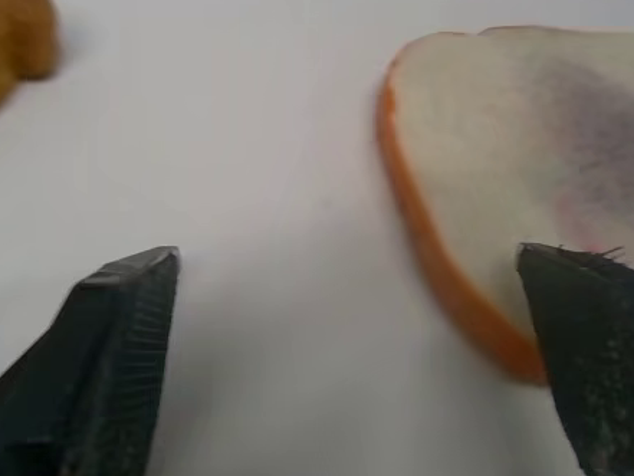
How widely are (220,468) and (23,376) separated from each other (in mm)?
38

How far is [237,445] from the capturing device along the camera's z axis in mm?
94

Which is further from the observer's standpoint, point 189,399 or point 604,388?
point 189,399

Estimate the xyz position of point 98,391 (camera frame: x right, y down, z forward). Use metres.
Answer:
(-0.026, 0.018, 0.066)

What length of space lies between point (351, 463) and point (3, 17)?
11.8 cm

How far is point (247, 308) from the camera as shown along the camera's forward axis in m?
0.11

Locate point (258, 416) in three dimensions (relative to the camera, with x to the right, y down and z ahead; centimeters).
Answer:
(-1.0, 3.0, 9.8)

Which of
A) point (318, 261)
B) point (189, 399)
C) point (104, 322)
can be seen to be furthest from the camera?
point (318, 261)

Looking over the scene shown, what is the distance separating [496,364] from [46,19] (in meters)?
0.12

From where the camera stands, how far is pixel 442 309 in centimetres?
11.7

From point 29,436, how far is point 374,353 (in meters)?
0.07

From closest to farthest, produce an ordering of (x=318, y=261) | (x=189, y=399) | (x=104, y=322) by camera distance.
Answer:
(x=104, y=322)
(x=189, y=399)
(x=318, y=261)

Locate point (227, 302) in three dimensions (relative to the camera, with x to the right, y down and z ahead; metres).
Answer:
(-0.017, 0.012, 0.108)

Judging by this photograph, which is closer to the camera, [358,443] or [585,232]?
[358,443]

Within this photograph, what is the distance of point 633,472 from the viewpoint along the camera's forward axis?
70 mm

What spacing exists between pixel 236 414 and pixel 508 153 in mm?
85

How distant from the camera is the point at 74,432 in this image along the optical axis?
62 mm

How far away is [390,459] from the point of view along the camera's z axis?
0.321ft

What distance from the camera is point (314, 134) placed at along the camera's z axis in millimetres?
138

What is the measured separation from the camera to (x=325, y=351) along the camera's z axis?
10.7 cm

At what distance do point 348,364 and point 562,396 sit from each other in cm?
3.7

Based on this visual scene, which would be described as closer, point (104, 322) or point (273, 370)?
point (104, 322)

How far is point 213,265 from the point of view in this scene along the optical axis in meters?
0.11
